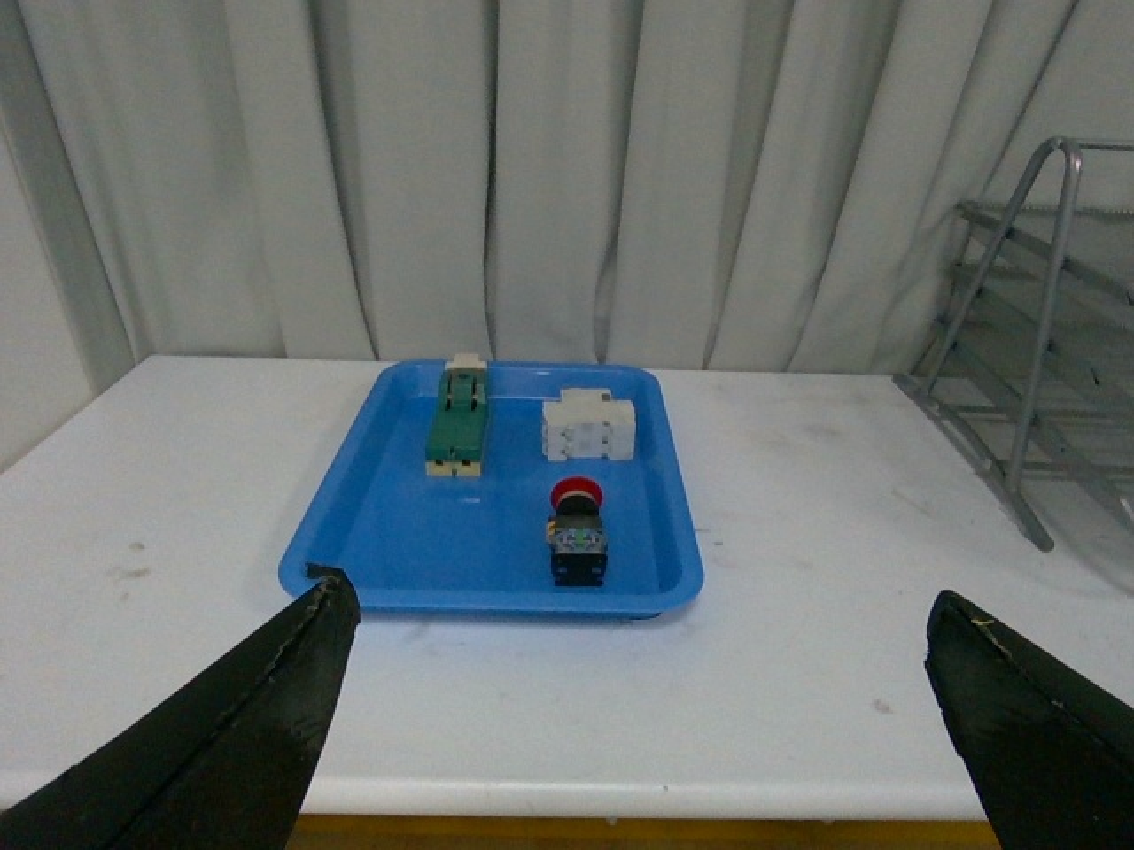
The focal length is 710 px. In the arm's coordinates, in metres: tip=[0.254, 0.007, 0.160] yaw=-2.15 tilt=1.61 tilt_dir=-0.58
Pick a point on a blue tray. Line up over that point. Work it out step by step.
Blue tray: at (401, 530)
Spot straight below the gripper: below the picture
Gap right in the picture ≈ -0.117 m
Gap up in the picture ≈ 0.334 m
Picture right, in the arm's axes = (cos(yaw), sin(yaw)) = (cos(-2.15), sin(-2.15)) = (-0.547, -0.837)
Picture up, in the arm's axes = (-sin(yaw), cos(yaw)) = (0.837, -0.547)
Move = gap right * picture right + gap up * picture up = -0.117 * (-0.547, -0.837) + 0.334 * (0.837, -0.547) = (0.344, -0.085) m
Goal = tip + move = (0.254, 0.007) + (0.344, -0.085) = (0.598, -0.078) m
Length of the move = sqrt(0.344^2 + (-0.085)^2) = 0.354 m
Lined up before moving (within 0.02 m)? 0.354 >= 0.02, so no
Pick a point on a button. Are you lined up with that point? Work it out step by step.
Button: at (578, 530)
Spot straight below the gripper: below the picture
Gap right in the picture ≈ 0.007 m
Gap up in the picture ≈ 0.298 m
Picture right, in the arm's axes = (cos(yaw), sin(yaw)) = (cos(-2.15), sin(-2.15)) = (-0.547, -0.837)
Picture up, in the arm's axes = (-sin(yaw), cos(yaw)) = (0.837, -0.547)
Move = gap right * picture right + gap up * picture up = 0.007 * (-0.547, -0.837) + 0.298 * (0.837, -0.547) = (0.246, -0.169) m
Goal = tip + move = (0.254, 0.007) + (0.246, -0.169) = (0.500, -0.162) m
Length of the move = sqrt(0.246^2 + (-0.169)^2) = 0.298 m
Lined up (within 0.02 m)? 0.298 >= 0.02, so no
